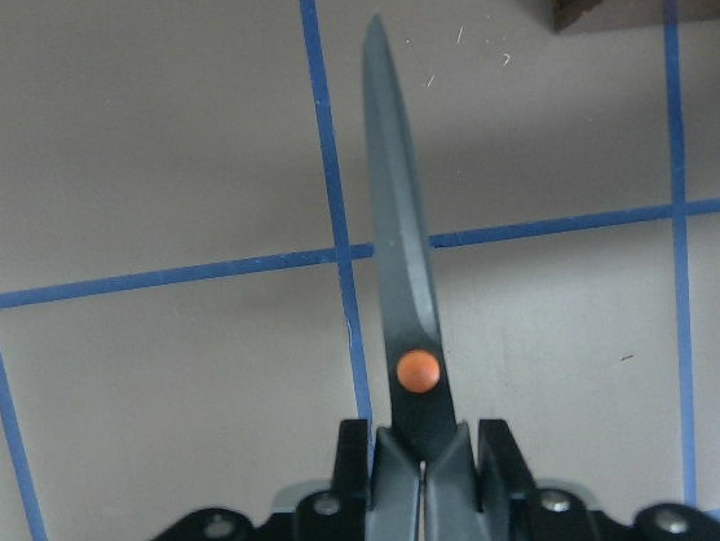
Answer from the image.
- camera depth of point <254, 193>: 15.9 inches
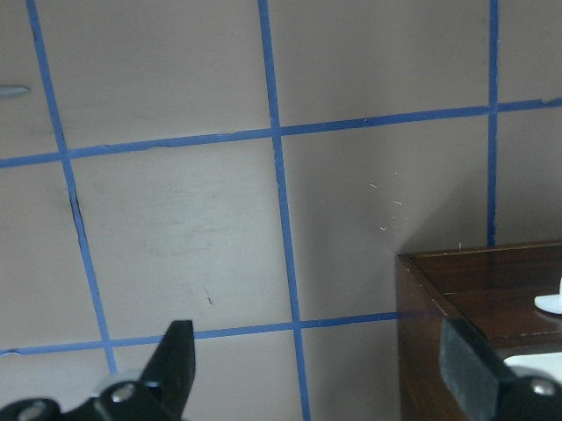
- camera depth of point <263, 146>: 17.9 inches
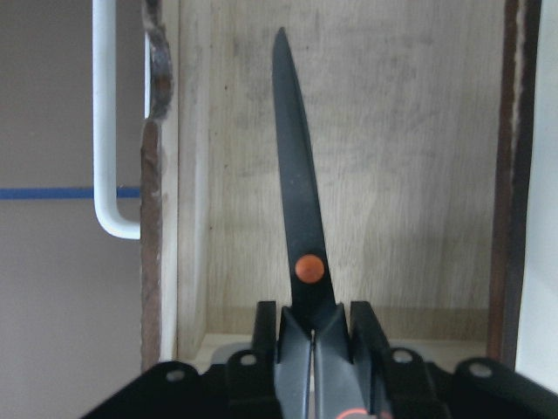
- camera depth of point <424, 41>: 9.2 inches
